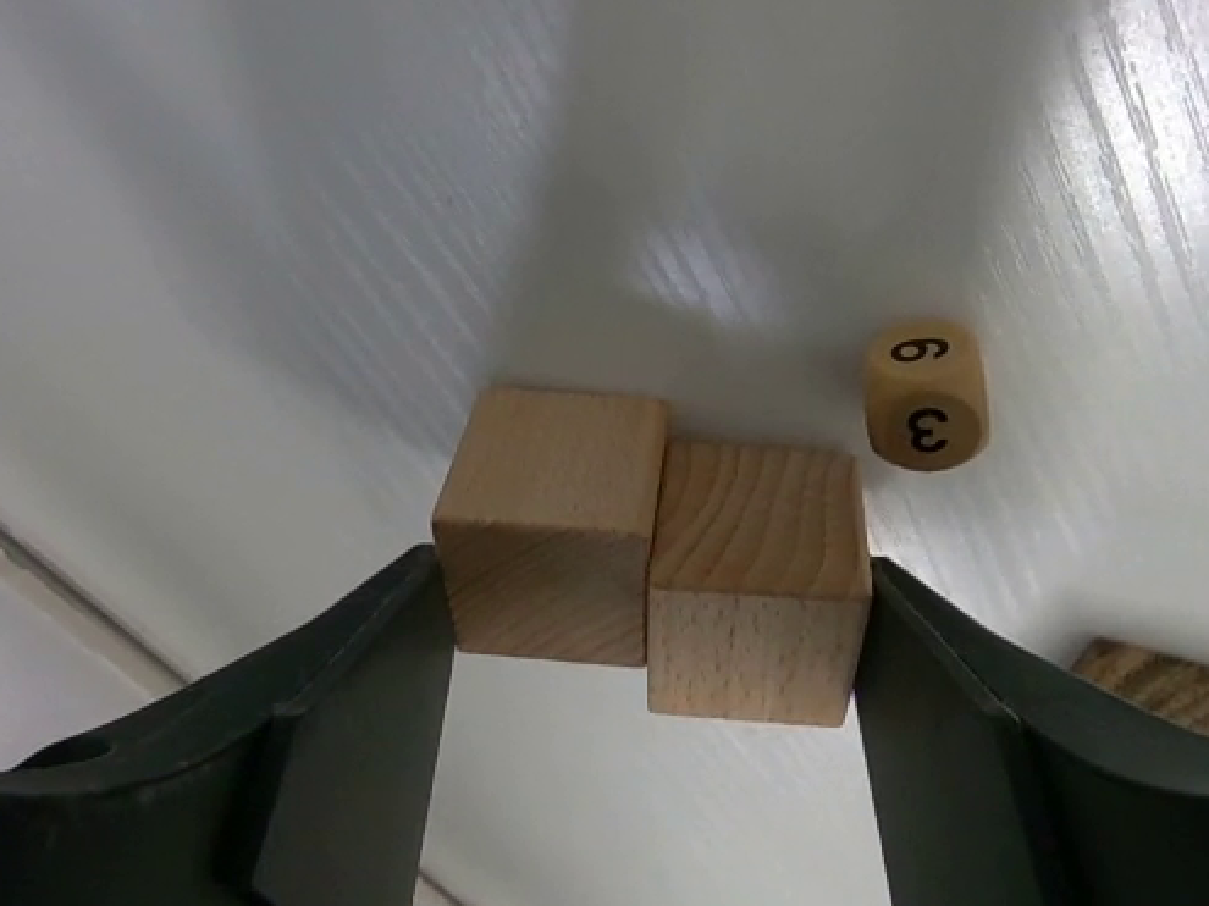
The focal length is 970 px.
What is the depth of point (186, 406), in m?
0.168
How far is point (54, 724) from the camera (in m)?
0.243
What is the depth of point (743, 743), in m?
0.204
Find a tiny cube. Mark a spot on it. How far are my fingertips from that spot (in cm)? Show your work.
Where the fingertips would meet: at (646, 571), depth ≈ 14.9 cm
Tiny cube: at (545, 506), depth ≈ 13.1 cm
Ahead = object depth − fingertip depth = 13.1 − 14.9 = -1.8 cm
Right of the fingertips ≈ -1.3 cm
Down from the fingertips ≈ -1.1 cm
Distance = √(ahead² + right² + down²) = √((-1.8)² + (-1.3)² + (-1.1)²) = 2.5 cm
